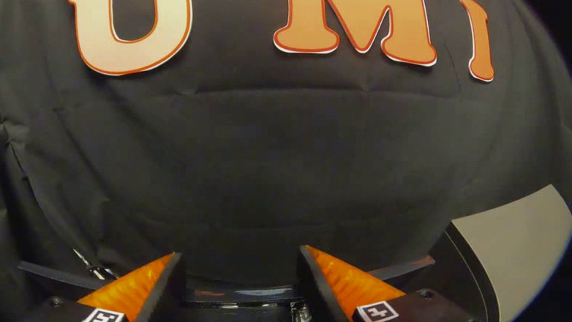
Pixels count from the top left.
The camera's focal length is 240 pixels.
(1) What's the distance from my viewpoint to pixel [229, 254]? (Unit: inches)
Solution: 26.0 in
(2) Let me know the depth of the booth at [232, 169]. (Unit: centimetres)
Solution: 52.7 cm
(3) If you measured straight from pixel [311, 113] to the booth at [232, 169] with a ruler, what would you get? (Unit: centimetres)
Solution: 22.7 cm
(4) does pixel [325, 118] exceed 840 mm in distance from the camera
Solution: nope
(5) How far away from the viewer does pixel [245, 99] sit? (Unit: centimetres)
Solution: 45.1 cm
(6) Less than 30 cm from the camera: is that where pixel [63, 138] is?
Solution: nope
